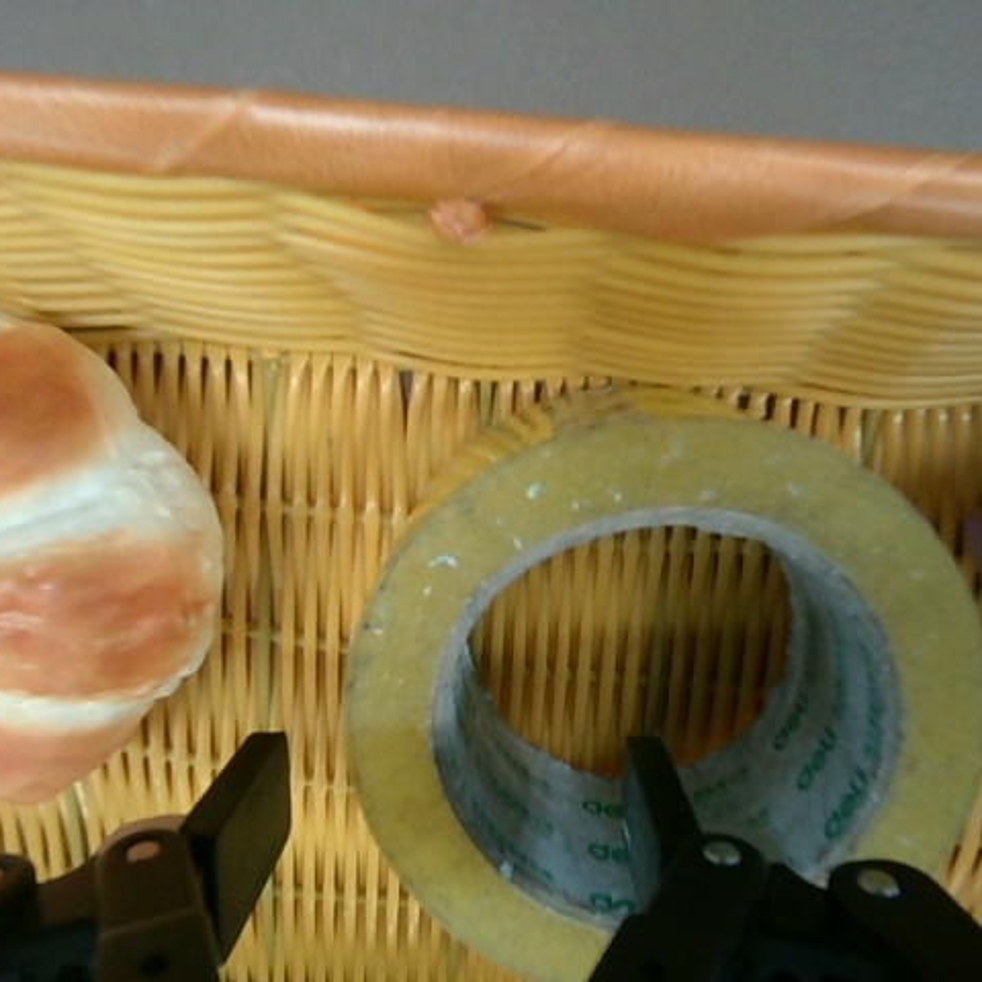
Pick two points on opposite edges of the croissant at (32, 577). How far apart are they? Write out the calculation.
True size ≈ 9.1 cm
Endpoints: (32, 324), (32, 800)
Apparent size = 800 - 324 = 476 px
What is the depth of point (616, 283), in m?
0.128
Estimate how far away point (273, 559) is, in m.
0.180
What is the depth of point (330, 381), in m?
0.172
